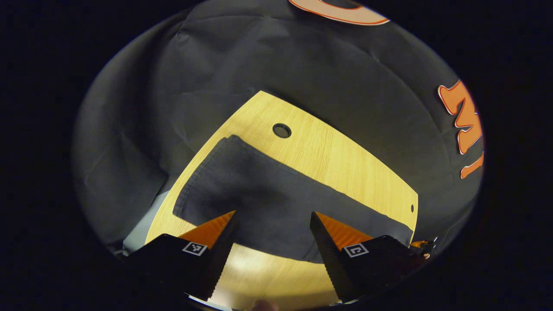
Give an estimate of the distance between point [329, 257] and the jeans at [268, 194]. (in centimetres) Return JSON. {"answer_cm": 21.0}
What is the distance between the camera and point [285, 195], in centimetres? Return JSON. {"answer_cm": 28.5}
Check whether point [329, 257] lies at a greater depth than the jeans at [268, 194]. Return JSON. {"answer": false}
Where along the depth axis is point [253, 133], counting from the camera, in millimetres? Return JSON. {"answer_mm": 331}
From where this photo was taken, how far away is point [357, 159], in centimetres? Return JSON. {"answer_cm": 42.1}
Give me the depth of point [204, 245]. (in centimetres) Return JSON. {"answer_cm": 6.8}
